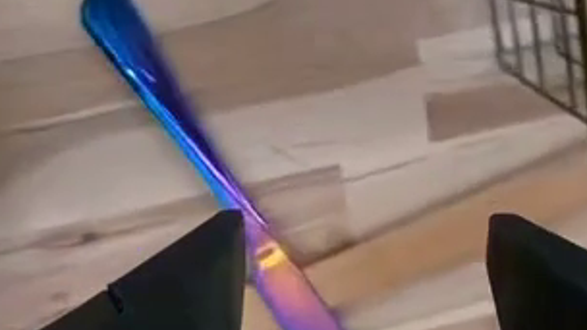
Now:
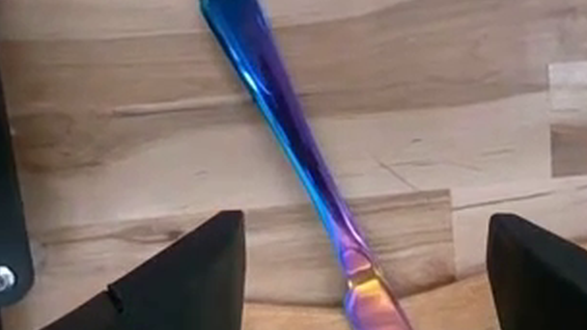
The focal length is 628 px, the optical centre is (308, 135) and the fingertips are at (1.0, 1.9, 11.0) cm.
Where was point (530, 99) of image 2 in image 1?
[402, 74]
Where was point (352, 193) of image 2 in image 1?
[251, 178]
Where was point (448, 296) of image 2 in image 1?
[348, 259]
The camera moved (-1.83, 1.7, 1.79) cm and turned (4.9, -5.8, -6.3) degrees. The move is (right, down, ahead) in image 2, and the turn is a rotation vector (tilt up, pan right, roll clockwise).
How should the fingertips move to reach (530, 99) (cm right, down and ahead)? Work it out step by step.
Same point in image 1: (402, 74)
Lens distortion: small
Without the rotation = (402, 74) rotated by (-4.9, 5.8, 6.3) degrees = (471, 142)
Parallax in x = 471 - 530 = -59 px
Pixels from centre = 471 - 308 = 163 px
Depth = (focal length * move right - pixels from centre * move ahead) / parallax = (628 * (-1.83) - 163 * 1.79) / (-59) = (-1149.24 - 291.77) / (-59) = -1441.01 / (-59) = 24.4 cm
Right of the camera = (x - centre x) * depth / focal length = (530 - 308) * 24.4 / 628 = 8.6 cm
Down from the camera = (y - centre y) * depth / focal length = (99 - 135) * 24.4 / 628 = -1.4 cm
From the fingertips = (right, down, depth) - fingertips = (8.6, -1.4, 24.4) - (1.0, 1.9, 11.0) = (7.6, -3.3, 13.4) cm
Between the fingers? no
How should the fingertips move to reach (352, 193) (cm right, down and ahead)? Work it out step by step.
Same point in image 1: (251, 178)
Lens distortion: small
Without the rotation = (251, 178) rotated by (-4.9, 5.8, 6.3) degrees = (307, 229)
Parallax in x = 307 - 352 = -45 px
Pixels from centre = 307 - 308 = -1 px
Depth = (focal length * move right - pixels from centre * move ahead) / parallax = (628 * (-1.83) - (-1) * 1.79) / (-45) = (-1149.24 - (-1.79)) / (-45) = -1147.45 / (-45) = 25.5 cm
Right of the camera = (x - centre x) * depth / focal length = (352 - 308) * 25.5 / 628 = 1.8 cm
Down from the camera = (y - centre y) * depth / focal length = (193 - 135) * 25.5 / 628 = 2.4 cm
From the fingertips = (right, down, depth) - fingertips = (1.8, 2.4, 25.5) - (1.0, 1.9, 11.0) = (0.8, 0.5, 14.5) cm
Between the fingers? no
